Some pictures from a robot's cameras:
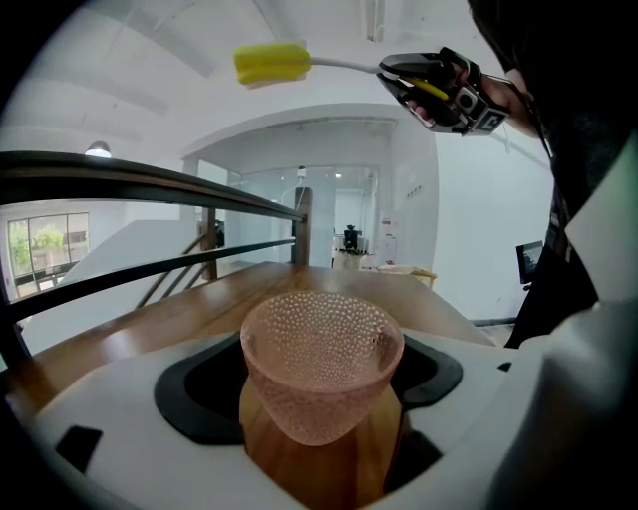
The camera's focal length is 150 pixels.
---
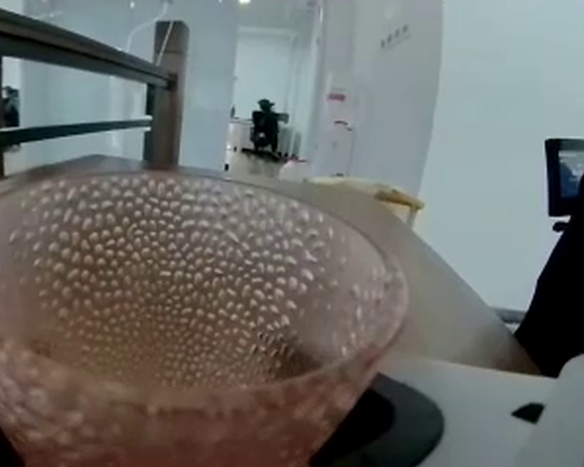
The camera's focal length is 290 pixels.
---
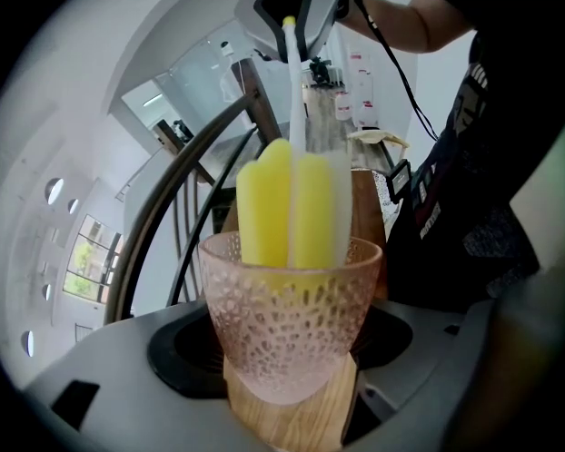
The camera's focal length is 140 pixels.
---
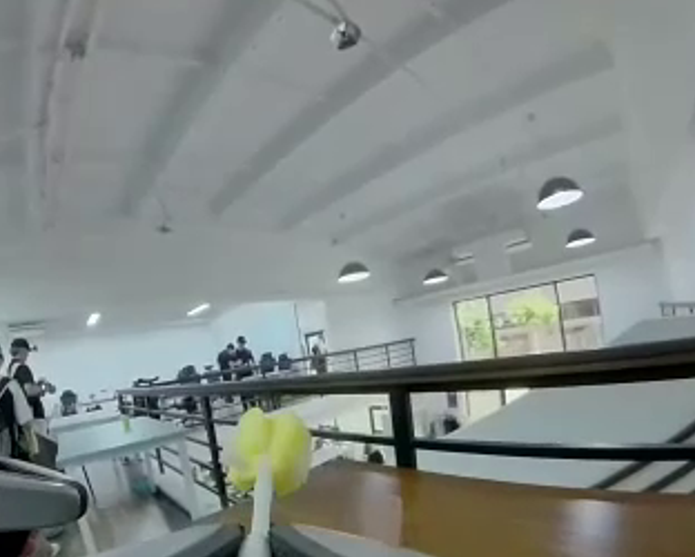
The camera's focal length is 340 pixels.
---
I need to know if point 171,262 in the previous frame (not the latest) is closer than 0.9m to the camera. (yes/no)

no

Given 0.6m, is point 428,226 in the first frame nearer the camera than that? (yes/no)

no

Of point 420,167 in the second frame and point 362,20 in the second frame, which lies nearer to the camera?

point 420,167 in the second frame

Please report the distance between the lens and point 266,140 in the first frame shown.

3.13m

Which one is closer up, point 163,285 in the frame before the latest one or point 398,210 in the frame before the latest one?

point 398,210 in the frame before the latest one

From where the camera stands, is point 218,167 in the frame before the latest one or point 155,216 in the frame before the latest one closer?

point 155,216 in the frame before the latest one

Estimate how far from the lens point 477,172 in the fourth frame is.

5.77m

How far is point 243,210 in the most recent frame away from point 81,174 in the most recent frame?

2.68m

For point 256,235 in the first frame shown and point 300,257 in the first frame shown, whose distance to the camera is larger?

point 256,235 in the first frame shown

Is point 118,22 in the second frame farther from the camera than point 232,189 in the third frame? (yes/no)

yes

